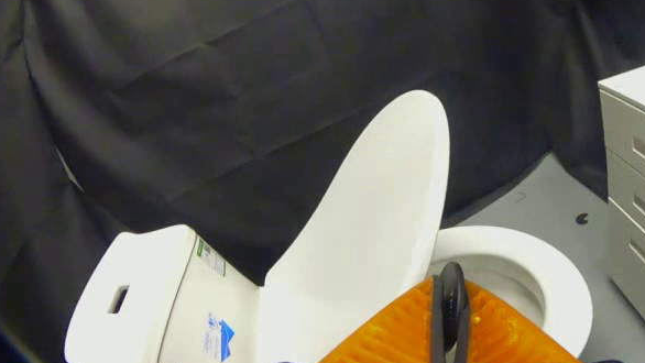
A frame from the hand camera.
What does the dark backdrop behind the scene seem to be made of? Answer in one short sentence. It seems to be made of fabric.
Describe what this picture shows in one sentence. A white toilet with its lid raised stands in front of a dark fabric backdrop, with a white set of drawers to the right and orange gripper fingers at the bottom edge.
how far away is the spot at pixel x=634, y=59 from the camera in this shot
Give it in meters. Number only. 0.704
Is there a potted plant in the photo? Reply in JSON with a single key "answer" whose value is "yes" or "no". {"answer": "no"}
